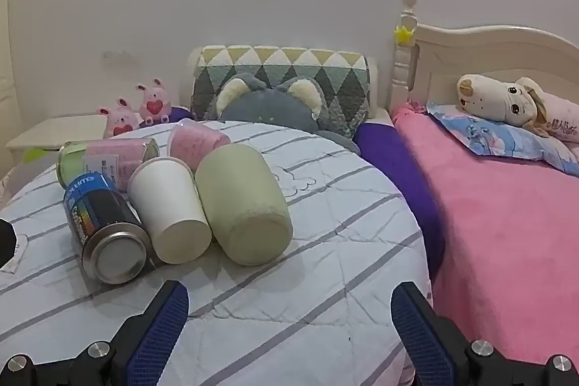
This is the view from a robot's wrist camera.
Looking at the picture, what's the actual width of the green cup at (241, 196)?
About 2.7 inches.

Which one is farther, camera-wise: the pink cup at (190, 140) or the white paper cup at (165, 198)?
The pink cup.

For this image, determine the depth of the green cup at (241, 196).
10.0 inches.

